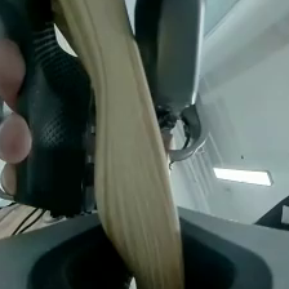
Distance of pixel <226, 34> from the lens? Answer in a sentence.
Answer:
I'd say 158 cm.
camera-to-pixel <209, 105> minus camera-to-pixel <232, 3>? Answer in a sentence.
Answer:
Pixel <209, 105> is farther by 227 cm.
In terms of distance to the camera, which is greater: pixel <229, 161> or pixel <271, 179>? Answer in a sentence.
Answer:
Pixel <229, 161> is farther.
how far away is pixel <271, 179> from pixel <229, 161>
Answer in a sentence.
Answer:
That's roughly 135 cm.
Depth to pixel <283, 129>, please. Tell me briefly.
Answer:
Approximately 223 cm.
